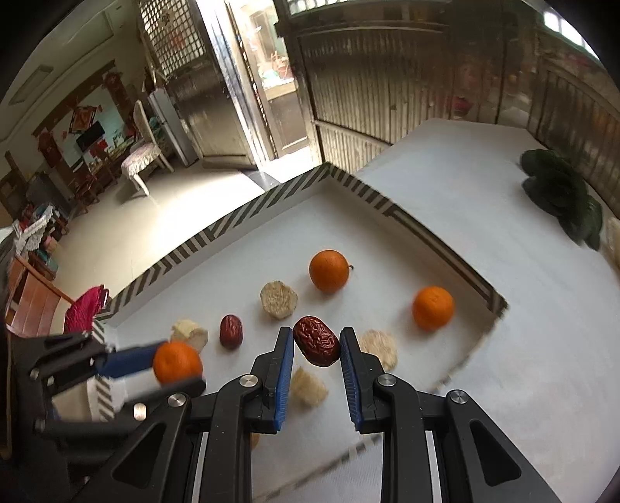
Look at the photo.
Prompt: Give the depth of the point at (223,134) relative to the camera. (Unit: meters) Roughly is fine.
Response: The point at (223,134) sits about 1.62 meters away.

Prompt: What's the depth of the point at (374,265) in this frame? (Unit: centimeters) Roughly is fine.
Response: Roughly 20 centimeters.

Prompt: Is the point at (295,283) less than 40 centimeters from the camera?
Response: Yes.

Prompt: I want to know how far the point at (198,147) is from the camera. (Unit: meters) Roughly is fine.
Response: 1.92 meters.

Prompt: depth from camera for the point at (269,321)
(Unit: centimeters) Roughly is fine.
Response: I'd say 19 centimeters.

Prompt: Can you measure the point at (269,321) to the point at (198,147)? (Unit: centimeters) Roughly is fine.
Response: Somewhere around 241 centimeters.

